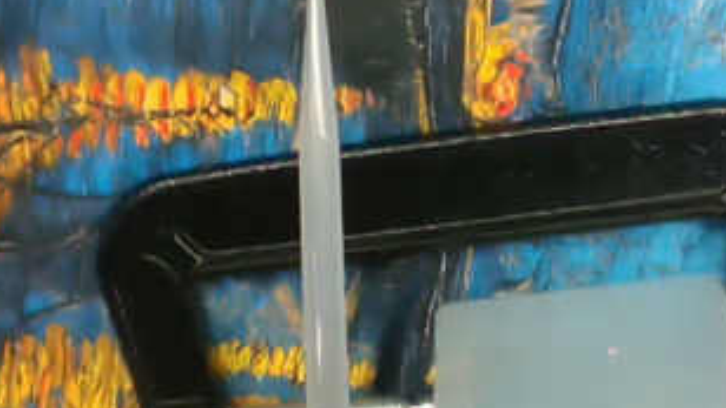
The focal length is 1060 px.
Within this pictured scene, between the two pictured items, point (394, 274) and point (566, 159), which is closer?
point (566, 159)

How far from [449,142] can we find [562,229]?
0.189ft

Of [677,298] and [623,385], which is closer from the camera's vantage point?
[623,385]

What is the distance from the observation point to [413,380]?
1.547ft

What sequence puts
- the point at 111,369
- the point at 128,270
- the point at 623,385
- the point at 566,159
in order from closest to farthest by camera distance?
the point at 623,385 → the point at 566,159 → the point at 128,270 → the point at 111,369

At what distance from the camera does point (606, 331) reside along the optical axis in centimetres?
41.9

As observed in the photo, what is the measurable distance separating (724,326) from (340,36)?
0.184 meters

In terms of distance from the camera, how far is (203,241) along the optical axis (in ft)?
1.423

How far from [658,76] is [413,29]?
0.094 m

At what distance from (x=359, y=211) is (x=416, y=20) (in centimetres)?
8.0

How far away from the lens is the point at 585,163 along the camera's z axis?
0.412m

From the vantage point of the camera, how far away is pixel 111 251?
43.7 centimetres

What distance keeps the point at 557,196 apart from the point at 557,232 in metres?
0.014

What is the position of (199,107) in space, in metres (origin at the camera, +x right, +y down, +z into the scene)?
(-0.064, -0.038, 0.414)

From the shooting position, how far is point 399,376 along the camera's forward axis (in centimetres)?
47.0

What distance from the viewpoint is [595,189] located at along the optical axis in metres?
0.417

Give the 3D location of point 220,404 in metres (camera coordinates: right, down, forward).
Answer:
(-0.063, 0.089, 0.469)

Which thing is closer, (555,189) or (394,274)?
(555,189)

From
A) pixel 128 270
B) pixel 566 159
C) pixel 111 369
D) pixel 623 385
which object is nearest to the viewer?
pixel 623 385

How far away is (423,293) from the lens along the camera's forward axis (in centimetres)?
45.1

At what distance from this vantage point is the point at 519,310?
44.2 centimetres

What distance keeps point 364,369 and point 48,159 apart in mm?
162

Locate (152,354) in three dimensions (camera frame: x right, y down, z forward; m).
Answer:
(-0.091, 0.065, 0.456)
